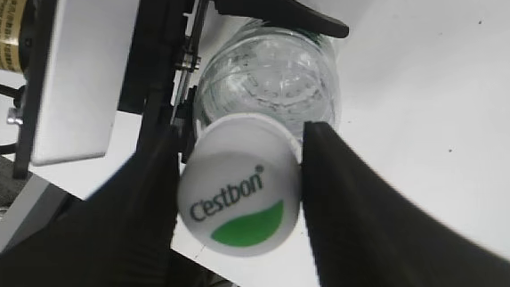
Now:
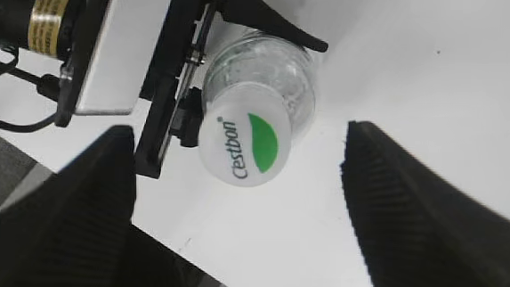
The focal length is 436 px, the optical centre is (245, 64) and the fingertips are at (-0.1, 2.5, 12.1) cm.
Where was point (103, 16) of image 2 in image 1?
[49, 43]
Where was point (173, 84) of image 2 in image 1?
[165, 95]
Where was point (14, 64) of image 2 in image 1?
out of view
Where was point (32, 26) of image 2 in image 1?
out of view
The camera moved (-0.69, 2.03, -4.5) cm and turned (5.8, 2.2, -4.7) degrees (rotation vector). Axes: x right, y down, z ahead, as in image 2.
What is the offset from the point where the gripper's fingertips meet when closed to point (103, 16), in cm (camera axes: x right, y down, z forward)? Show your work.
Same point in image 1: (49, 43)
Lens distortion: small
With the camera's turn undone = (49, 43) rotated by (-5.8, -2.2, 4.7) degrees = (29, 70)
Shift in x = 29 - 103 = -74 px
Pixels from centre = 29 - 245 = -216 px
Depth = (focal length * move right - pixels from centre * move ahead) / shift = (436 * (-0.69) - (-216) * (-4.5)) / (-74) = (-300.84 - 972) / (-74) = -1272.84 / (-74) = 17.2 cm
Right of the camera = (x - centre x) * depth / focal length = (103 - 245) * 17.2 / 436 = -5.6 cm
Down from the camera = (y - centre y) * depth / focal length = (16 - 64) * 17.2 / 436 = -1.9 cm
From the fingertips = (right, down, depth) - fingertips = (-5.6, -1.9, 17.2) - (-0.1, 2.5, 12.1) = (-5.5, -4.4, 5.1) cm
Between the fingers? no
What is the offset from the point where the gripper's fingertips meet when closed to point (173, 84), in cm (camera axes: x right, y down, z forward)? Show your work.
Same point in image 1: (165, 95)
Lens distortion: small
With the camera's turn undone = (165, 95) rotated by (-5.8, -2.2, 4.7) degrees = (142, 133)
Shift in y = 133 - 84 = 49 px
Pixels from centre = 133 - 64 = 69 px
Depth = (focal length * move down - pixels from centre * move ahead) / shift = (436 * 2.03 - 69 * (-4.5)) / 49 = (885.08 - (-310.5)) / 49 = 1195.58 / 49 = 24.4 cm
Right of the camera = (x - centre x) * depth / focal length = (173 - 245) * 24.4 / 436 = -4.0 cm
Down from the camera = (y - centre y) * depth / focal length = (84 - 64) * 24.4 / 436 = 1.1 cm
From the fingertips = (right, down, depth) - fingertips = (-4.0, 1.1, 24.4) - (-0.1, 2.5, 12.1) = (-3.9, -1.4, 12.3) cm
Between the fingers? no
